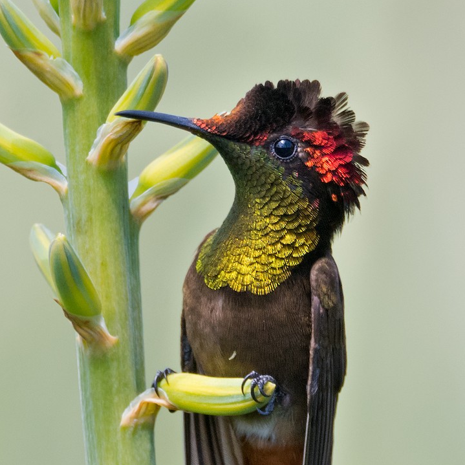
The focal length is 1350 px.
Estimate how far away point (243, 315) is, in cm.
22.1
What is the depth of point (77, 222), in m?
0.16
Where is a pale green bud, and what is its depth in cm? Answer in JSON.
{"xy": [198, 397], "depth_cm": 16.0}
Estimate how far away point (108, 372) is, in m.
0.16
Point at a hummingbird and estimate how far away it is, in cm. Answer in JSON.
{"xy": [277, 343], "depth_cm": 22.2}
